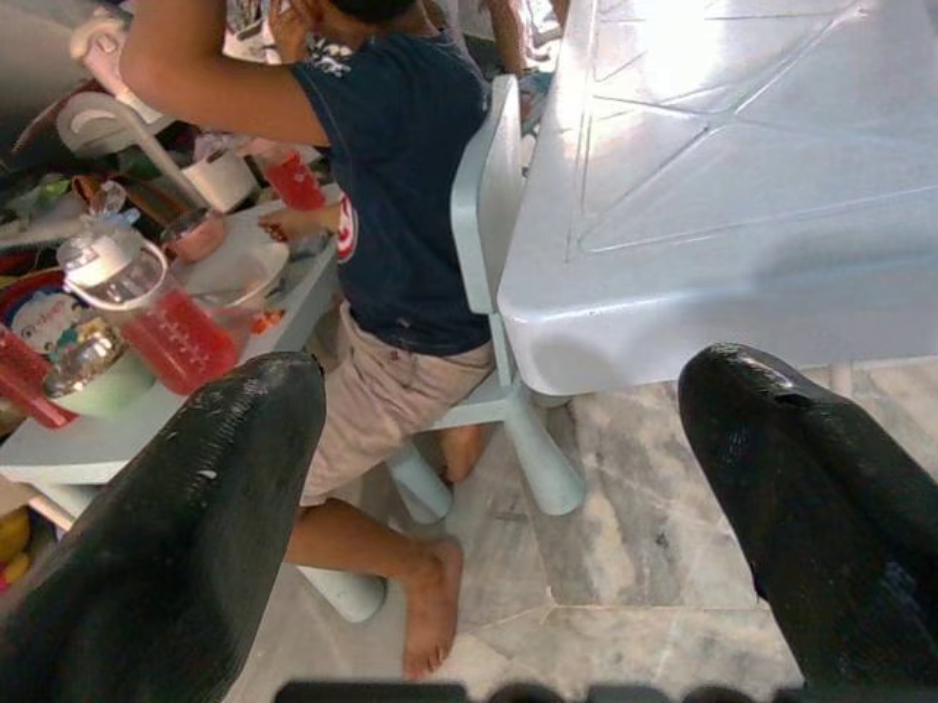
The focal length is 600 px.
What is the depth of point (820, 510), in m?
0.065
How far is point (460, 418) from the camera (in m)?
0.817
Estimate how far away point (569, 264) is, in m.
0.228
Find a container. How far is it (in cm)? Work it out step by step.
Pixel: (119, 271)
Opposite edges: (120, 332), (174, 278)
Size in pixels = √((174 - 120)² + (332 - 278)²) = 76 px
True size ≈ 9.4 cm
Depth = focal length × true size / size in pixels = 600 × 9.4 / 76 = 74.2 cm
